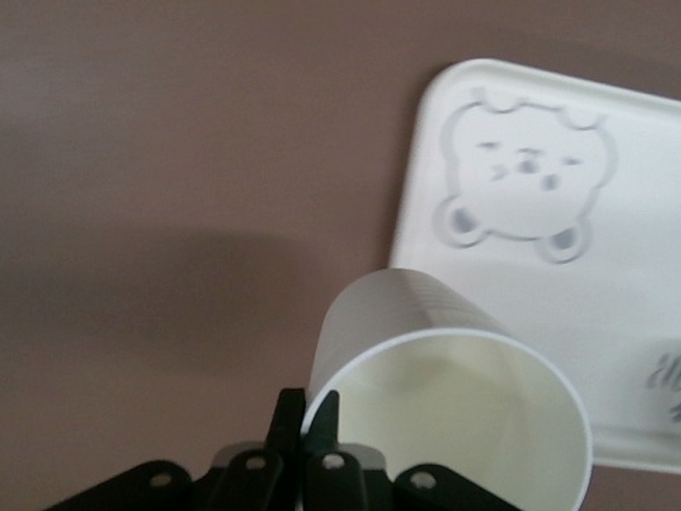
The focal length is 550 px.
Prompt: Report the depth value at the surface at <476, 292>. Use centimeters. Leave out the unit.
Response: 31.6

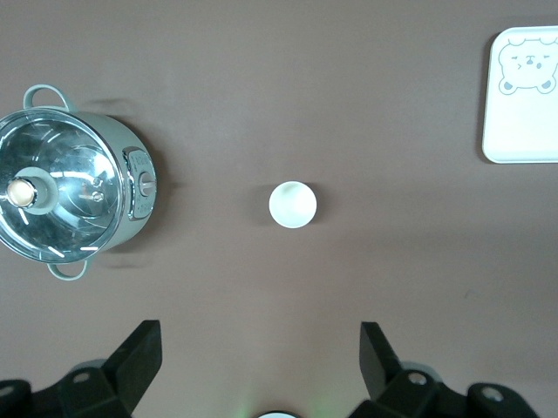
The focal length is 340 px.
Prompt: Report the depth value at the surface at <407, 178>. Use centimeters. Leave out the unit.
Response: 61.3

